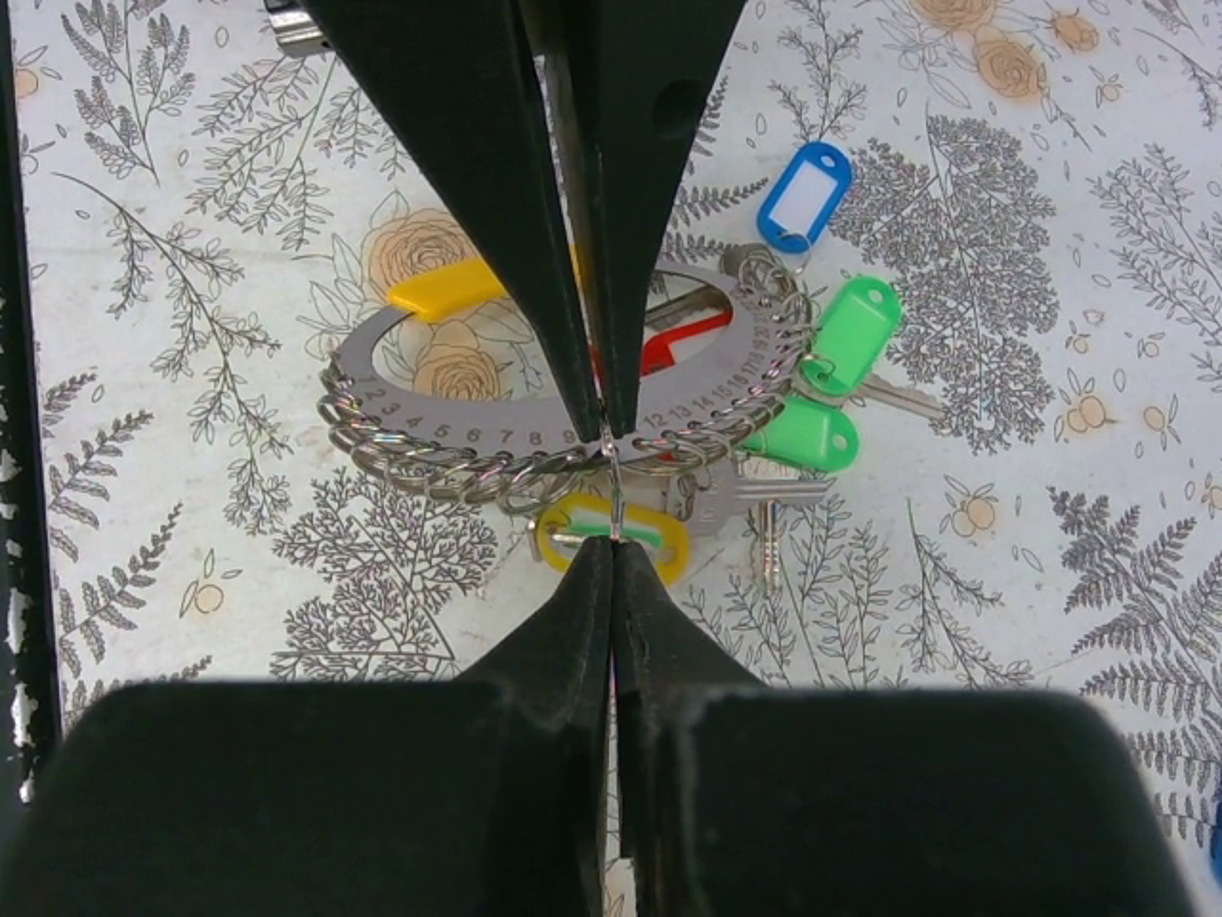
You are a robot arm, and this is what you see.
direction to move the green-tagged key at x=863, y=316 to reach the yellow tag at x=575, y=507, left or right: left
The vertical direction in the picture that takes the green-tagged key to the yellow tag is down.
